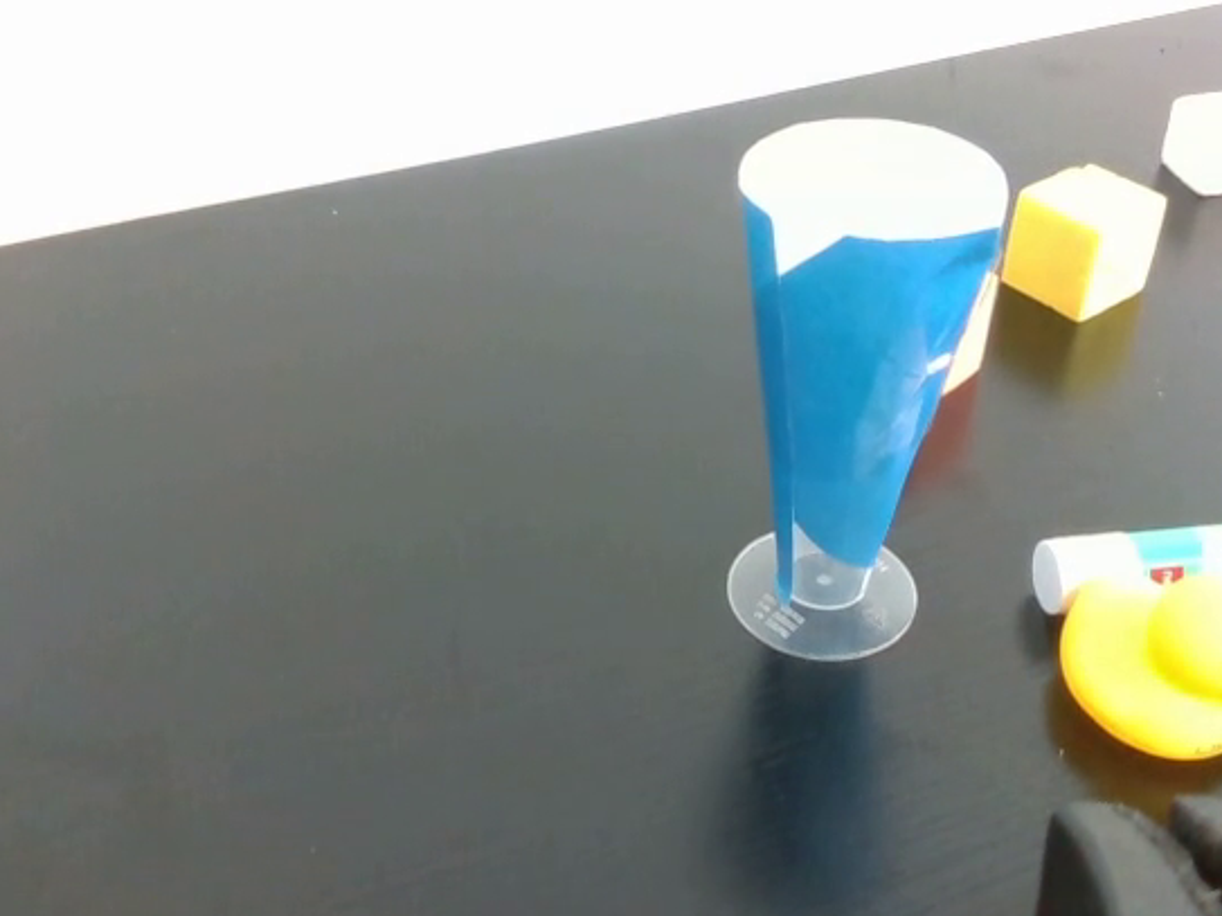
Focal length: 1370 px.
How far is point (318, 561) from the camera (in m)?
0.399
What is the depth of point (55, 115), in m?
0.548
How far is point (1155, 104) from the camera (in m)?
0.646
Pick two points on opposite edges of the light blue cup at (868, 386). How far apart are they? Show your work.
True span ≈ 13.7 cm
Edge pixels: (863, 654), (874, 119)
Apparent span = √((874 − 863)² + (654 − 119)²) = 535 px
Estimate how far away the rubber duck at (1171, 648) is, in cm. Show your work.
True span ≈ 4.1 cm
Edge pixels: (1171, 584), (1171, 757)
Apparent span = 757 − 584 = 173 px
Depth = focal length × true span ÷ apparent span = 1370 × 4.1 ÷ 173 = 32.5 cm
